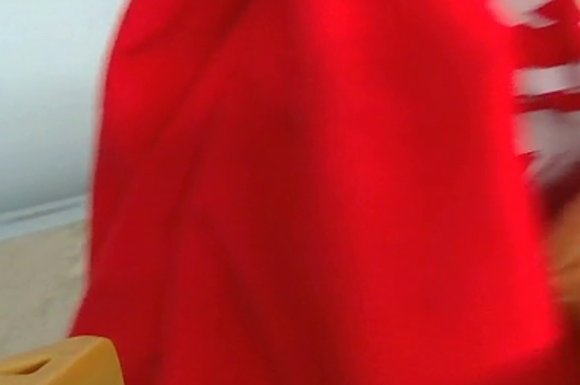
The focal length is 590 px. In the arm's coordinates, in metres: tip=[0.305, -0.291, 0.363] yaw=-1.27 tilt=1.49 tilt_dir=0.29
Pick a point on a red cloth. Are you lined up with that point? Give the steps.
Red cloth: pixel (362, 143)
Spot straight below the gripper: (369, 357)
Gap right in the image ~ -0.007 m
Gap up in the image ~ 0.014 m
Image right, in the arm's axes = (cos(yaw), sin(yaw)) = (cos(-1.27), sin(-1.27)) = (0.296, -0.955)
Image up, in the arm's axes = (-sin(yaw), cos(yaw)) = (0.955, 0.296)
Move = gap right * image right + gap up * image up = -0.007 * (0.296, -0.955) + 0.014 * (0.955, 0.296) = (0.011, 0.011) m
New position = tip + move = (0.305, -0.291) + (0.011, 0.011) = (0.316, -0.280) m
Distance to move = sqrt(0.011**2 + 0.011**2) = 0.016 m
Lined up (within 0.02 m)? 0.016 < 0.02, so yes
